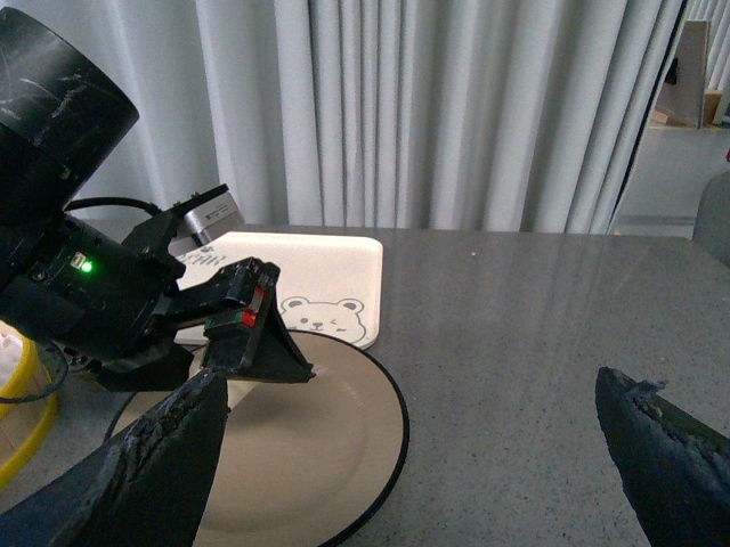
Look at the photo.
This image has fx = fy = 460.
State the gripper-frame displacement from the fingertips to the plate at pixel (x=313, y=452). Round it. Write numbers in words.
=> five centimetres to the left, then twenty-three centimetres down, then sixteen centimetres forward
